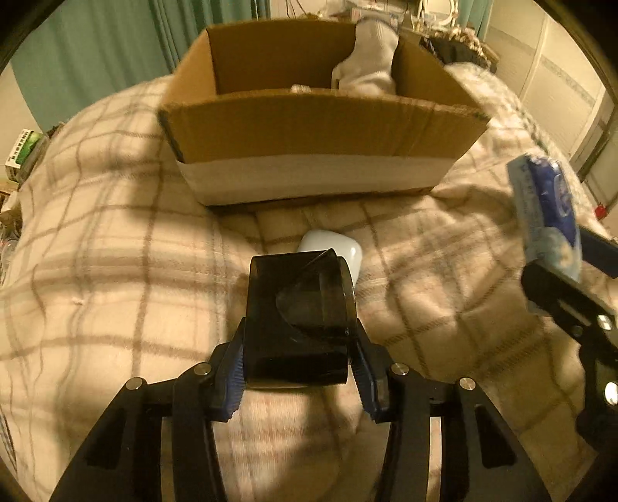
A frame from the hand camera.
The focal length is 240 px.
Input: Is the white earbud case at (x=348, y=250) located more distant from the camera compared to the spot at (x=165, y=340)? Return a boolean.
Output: True
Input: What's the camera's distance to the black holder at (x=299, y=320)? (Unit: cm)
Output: 10.0 centimetres.
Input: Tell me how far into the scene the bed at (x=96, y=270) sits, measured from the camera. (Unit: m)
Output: 0.104 metres.
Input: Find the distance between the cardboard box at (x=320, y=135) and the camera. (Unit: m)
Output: 0.118 metres.
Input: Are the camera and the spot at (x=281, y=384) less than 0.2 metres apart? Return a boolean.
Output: True
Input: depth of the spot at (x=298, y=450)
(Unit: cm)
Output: 8.5 centimetres.
